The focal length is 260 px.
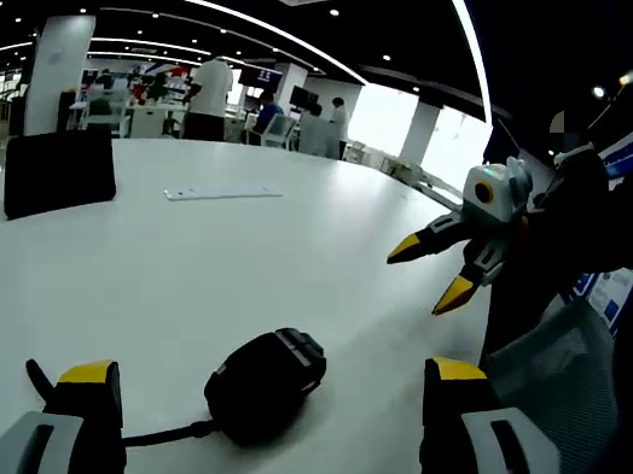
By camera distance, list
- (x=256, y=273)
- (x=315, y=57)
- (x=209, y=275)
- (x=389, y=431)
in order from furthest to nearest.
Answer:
(x=315, y=57) → (x=256, y=273) → (x=209, y=275) → (x=389, y=431)

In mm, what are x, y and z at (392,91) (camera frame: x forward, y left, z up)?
(5463, -1986, 3596)

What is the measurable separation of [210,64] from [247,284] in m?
3.06

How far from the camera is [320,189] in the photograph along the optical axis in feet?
2.65

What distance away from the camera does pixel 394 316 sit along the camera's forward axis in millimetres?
356

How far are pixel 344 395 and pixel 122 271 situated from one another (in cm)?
28.2

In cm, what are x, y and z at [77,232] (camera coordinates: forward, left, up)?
(24.8, 33.7, 0.8)

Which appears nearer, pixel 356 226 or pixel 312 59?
pixel 356 226

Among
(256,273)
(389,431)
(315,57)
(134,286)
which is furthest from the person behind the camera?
(315,57)

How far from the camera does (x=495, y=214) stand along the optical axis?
243 mm

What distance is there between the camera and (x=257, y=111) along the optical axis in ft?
11.69

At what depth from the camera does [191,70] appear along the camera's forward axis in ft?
16.51

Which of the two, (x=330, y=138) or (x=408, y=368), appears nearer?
(x=408, y=368)

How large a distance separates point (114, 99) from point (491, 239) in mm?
3217

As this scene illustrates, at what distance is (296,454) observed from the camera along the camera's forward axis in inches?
5.84

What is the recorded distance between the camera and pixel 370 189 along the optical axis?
1098mm

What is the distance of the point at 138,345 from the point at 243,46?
734.1 cm

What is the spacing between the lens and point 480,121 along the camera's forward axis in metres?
4.33

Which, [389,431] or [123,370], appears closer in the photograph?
[123,370]

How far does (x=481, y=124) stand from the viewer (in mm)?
4373

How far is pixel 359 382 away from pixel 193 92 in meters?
3.20

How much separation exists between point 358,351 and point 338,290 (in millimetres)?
111

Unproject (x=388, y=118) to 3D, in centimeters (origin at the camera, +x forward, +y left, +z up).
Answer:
(563.7, -182.5, 285.8)
